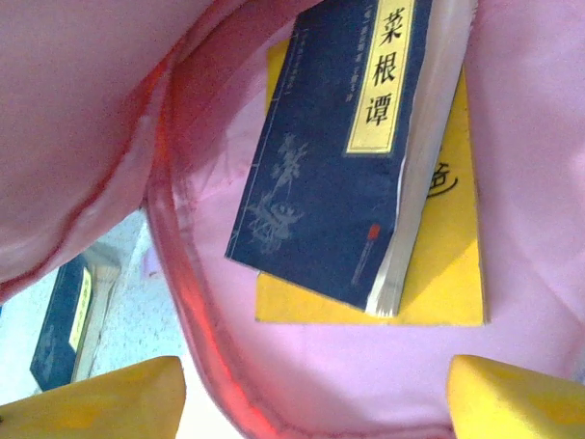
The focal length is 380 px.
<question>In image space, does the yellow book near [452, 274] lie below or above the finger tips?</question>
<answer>above</answer>
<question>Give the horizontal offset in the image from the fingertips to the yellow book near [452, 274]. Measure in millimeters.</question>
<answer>right: 66 mm</answer>
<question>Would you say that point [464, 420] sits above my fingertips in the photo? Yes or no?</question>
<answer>no</answer>
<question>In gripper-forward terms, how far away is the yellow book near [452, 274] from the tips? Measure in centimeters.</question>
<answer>roughly 8.4 cm</answer>
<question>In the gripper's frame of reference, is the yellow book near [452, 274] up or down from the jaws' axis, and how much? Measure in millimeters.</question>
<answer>down: 24 mm</answer>
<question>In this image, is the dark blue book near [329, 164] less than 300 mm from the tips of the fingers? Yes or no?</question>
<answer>yes</answer>
